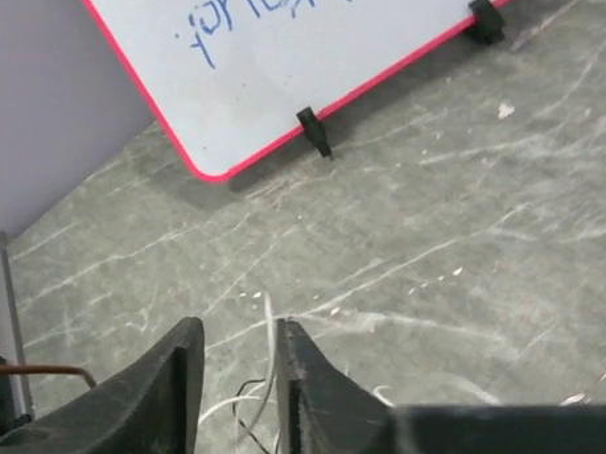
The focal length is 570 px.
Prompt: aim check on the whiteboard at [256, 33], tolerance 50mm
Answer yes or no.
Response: No

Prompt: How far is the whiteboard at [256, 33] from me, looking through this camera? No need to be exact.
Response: Roughly 455mm

